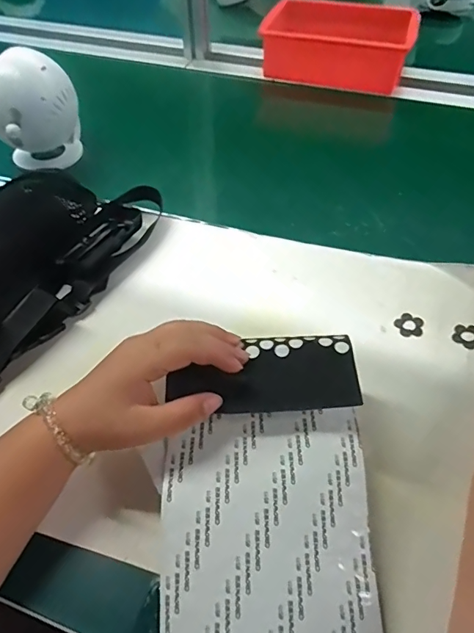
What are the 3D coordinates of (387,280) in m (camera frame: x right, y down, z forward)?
(0.154, -0.036, 0.450)

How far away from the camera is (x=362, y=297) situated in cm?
43.8

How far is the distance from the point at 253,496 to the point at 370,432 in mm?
115

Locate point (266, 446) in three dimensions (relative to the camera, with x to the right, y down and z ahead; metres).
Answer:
(0.021, 0.091, 0.303)

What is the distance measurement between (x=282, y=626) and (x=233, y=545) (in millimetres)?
51

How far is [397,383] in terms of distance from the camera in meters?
0.37

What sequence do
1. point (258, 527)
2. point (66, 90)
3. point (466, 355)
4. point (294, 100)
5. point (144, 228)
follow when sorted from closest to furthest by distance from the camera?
1. point (258, 527)
2. point (466, 355)
3. point (144, 228)
4. point (66, 90)
5. point (294, 100)

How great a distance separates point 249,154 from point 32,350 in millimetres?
682

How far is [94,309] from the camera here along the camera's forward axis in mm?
428

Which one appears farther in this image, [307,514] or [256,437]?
[256,437]

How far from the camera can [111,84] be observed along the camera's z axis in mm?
835

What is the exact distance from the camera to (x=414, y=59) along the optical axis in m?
0.96

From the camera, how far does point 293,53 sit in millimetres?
733

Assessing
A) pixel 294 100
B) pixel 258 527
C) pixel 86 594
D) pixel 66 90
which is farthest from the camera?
pixel 294 100

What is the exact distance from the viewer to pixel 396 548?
0.29 metres

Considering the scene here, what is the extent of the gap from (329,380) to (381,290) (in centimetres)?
17.4

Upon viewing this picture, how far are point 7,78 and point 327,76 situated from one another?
50.2cm

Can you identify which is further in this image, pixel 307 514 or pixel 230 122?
pixel 230 122

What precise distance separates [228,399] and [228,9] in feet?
3.46

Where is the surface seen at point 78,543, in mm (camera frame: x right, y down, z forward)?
(-109, 157, 298)

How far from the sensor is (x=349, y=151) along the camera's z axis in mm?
861

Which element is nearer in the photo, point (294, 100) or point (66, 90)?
point (66, 90)

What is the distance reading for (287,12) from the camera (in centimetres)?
81.1
